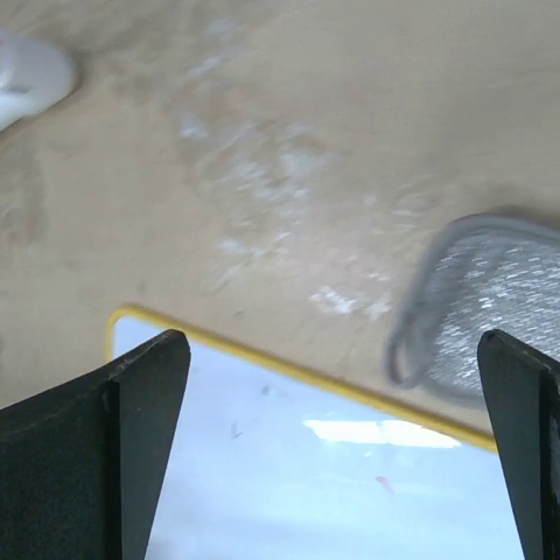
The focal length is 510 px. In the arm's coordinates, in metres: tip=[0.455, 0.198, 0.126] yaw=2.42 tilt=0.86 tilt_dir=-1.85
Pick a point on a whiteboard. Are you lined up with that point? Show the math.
Whiteboard: at (306, 477)
Where the gripper would land if lowered straight down: (435, 328)
Gap right in the picture ~ -0.078 m
Gap up in the picture ~ -0.094 m
Picture right, in the arm's axes = (cos(yaw), sin(yaw)) = (cos(2.42), sin(2.42)) = (-0.751, 0.661)
Picture up, in the arm's axes = (-sin(yaw), cos(yaw)) = (-0.661, -0.751)
Move = gap right * picture right + gap up * picture up = -0.078 * (-0.751, 0.661) + (-0.094) * (-0.661, -0.751) = (0.121, 0.019) m
Target = tip + move = (0.455, 0.198) + (0.121, 0.019) = (0.576, 0.217) m
Length of the move = sqrt(0.121**2 + 0.019**2) = 0.122 m
Lined up (within 0.02 m)? 0.122 >= 0.02, so no
